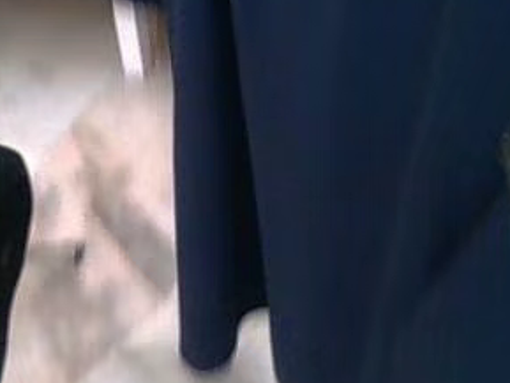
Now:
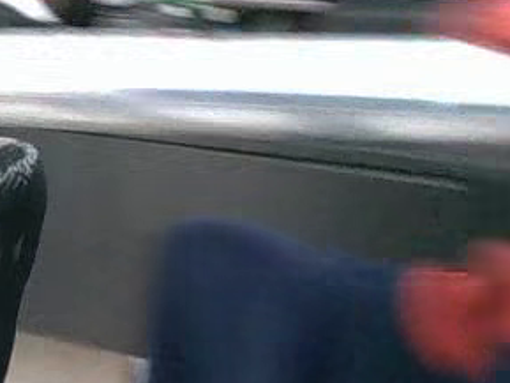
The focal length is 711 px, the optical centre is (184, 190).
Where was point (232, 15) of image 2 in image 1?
out of view
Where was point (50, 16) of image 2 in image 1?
out of view
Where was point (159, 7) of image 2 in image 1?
out of view
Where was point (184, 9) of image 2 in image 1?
out of view
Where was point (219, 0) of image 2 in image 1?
out of view
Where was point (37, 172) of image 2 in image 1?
on the gripper
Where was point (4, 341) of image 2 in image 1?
on the gripper
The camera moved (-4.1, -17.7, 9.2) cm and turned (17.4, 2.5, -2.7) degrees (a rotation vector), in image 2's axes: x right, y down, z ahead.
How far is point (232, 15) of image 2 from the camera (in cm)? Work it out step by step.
In image 1: out of view, so can't triangulate
Estimated depth ≈ 94.7 cm
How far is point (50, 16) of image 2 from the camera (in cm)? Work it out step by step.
In image 1: out of view, so can't triangulate
Estimated depth ≈ 91.0 cm
